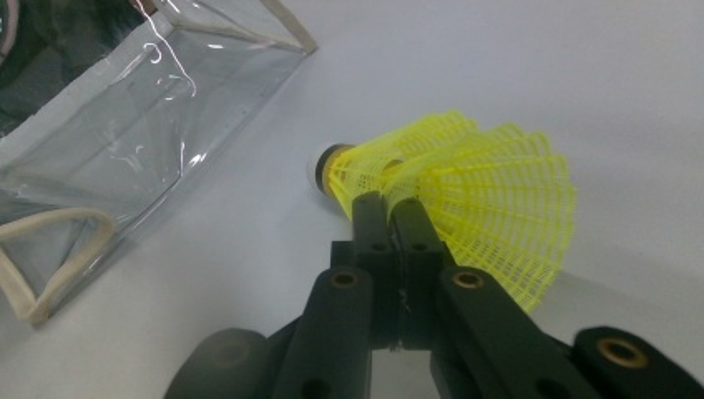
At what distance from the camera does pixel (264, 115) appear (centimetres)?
approx. 24.0 centimetres
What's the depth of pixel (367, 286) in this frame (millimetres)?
approx. 70 millimetres
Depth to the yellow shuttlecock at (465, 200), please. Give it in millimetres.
approx. 131 millimetres
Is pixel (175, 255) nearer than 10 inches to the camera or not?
yes
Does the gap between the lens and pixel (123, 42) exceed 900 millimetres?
no
